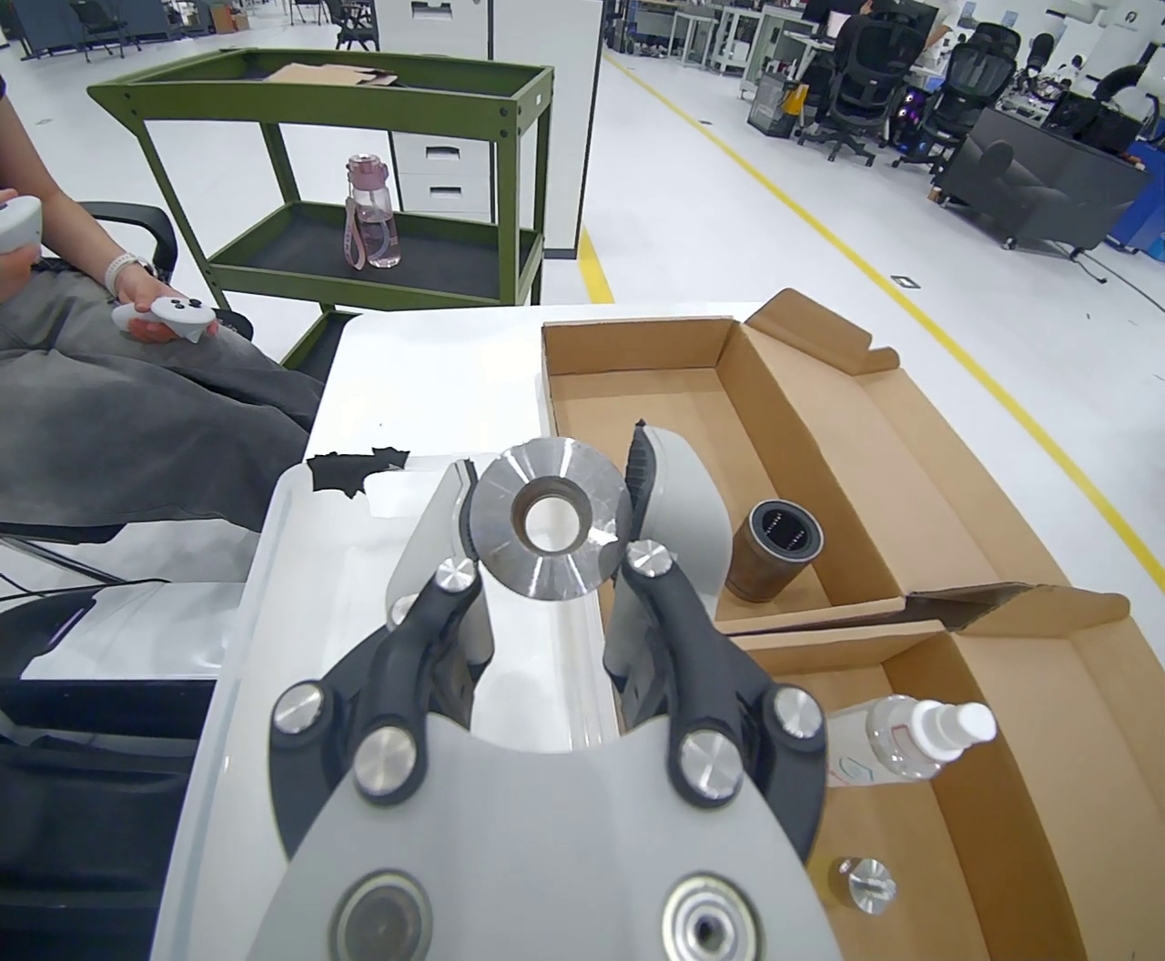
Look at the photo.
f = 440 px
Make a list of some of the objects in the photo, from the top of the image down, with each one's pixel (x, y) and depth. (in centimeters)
- black office chair: [976, 77], 256.8 cm
- black office chair: [866, 88], 290.1 cm
- white filing cabinet: [438, 176], 165.5 cm
- pink water bottle: [370, 237], 94.9 cm
- green metal cart: [296, 251], 98.7 cm
- black tape piece: [347, 473], 29.5 cm
- small silver metal cylinder: [776, 539], 32.5 cm
- clear plastic bottle: [896, 738], 19.1 cm
- small silver metal cylinder: [866, 885], 19.9 cm

